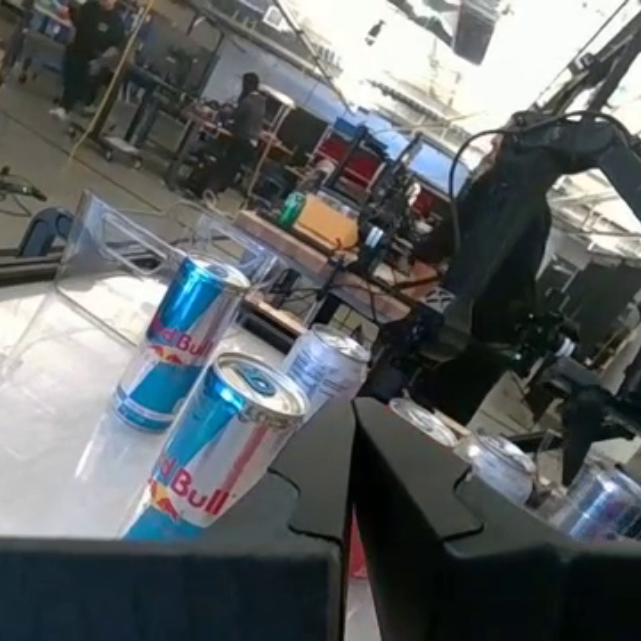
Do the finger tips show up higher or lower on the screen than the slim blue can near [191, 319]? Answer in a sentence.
In the photo, the finger tips appear lower than the slim blue can near [191, 319].

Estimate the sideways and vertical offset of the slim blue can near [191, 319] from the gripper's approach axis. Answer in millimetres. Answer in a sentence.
In the end effector's frame, pointing the fingers straight at the slim blue can near [191, 319] calls for a shift of 96 millimetres to the left and 87 millimetres down.

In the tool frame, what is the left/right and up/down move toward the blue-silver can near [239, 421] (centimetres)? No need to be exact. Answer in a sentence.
The sideways and vertical offset from the gripper's axis to the blue-silver can near [239, 421] is 4 centimetres to the left and 8 centimetres down.

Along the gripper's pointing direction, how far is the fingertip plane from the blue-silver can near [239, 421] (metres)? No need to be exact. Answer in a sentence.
The forward offset of the blue-silver can near [239, 421] from the gripper's fingertips along the gripper's axis is 0.14 metres.

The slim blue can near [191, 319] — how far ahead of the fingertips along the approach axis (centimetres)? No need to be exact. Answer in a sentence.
The along-axis distance from the fingertips to the slim blue can near [191, 319] works out to 31 centimetres.

